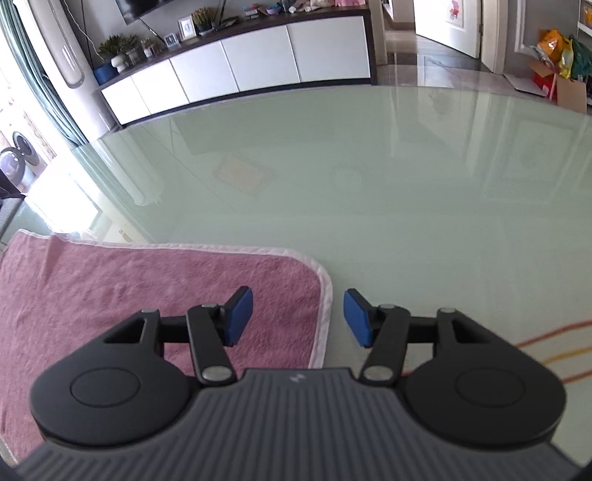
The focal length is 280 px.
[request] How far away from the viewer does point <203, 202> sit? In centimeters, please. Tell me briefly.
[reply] Roughly 23.9 centimetres.
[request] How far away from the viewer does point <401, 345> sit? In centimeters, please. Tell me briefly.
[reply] Roughly 6.8 centimetres.
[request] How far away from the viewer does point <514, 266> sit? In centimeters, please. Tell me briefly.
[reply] Roughly 14.0 centimetres.
